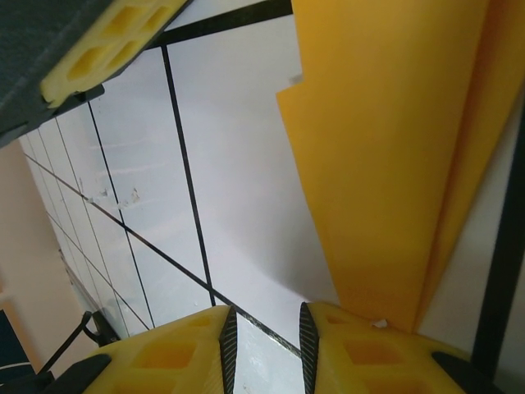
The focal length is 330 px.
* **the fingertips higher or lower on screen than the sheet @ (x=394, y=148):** lower
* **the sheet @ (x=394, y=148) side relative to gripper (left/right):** right
